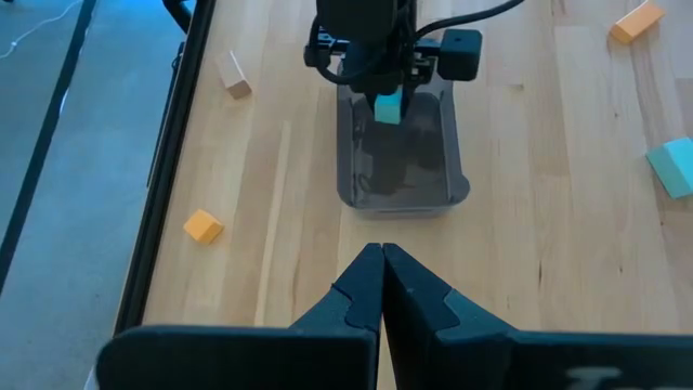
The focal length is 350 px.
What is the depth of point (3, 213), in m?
1.526
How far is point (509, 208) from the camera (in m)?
0.435
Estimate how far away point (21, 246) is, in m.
1.465
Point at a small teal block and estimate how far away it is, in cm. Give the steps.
Pixel: (669, 157)
Endpoints: (670, 142), (670, 194)
Apparent size = 194 − 142 = 52 px
Real size ≈ 6.2 cm
Distance from the camera = focal length × real size / apparent size = 350 × 6.2 / 52 = 41.7 cm
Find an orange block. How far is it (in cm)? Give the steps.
Pixel: (203, 226)
Endpoints: (191, 217), (215, 236)
Apparent size = √((215 − 191)² + (236 − 217)²) = 31 px
Real size ≈ 3.8 cm
Distance from the camera = focal length × real size / apparent size = 350 × 3.8 / 31 = 42.9 cm
